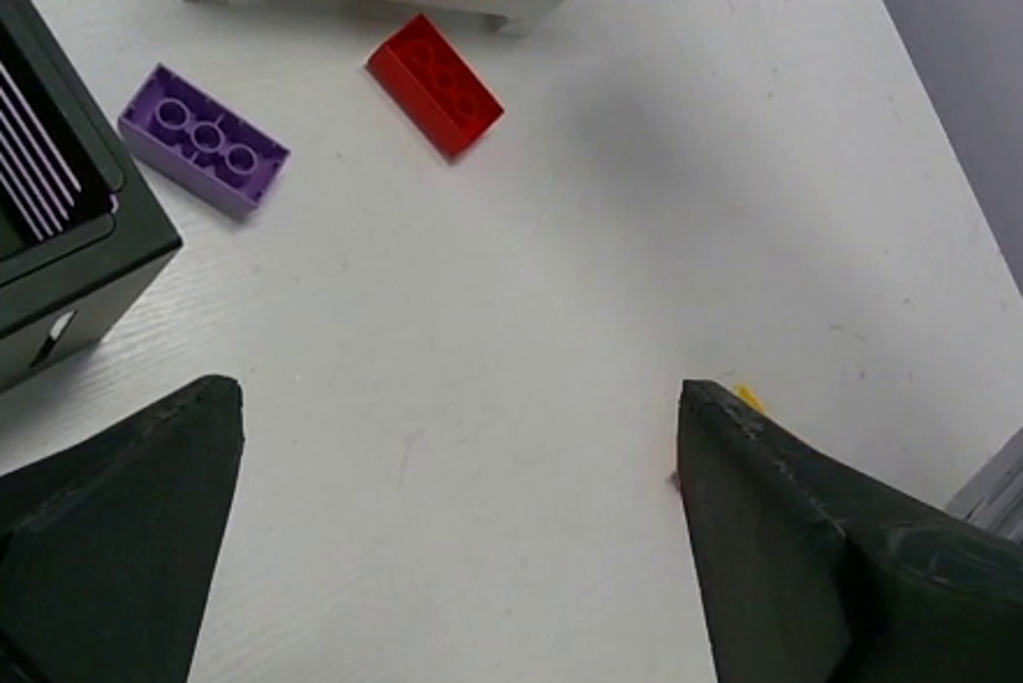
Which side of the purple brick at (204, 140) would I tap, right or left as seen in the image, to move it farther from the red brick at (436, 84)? Right
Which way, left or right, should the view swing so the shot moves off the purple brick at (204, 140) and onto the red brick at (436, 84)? Right
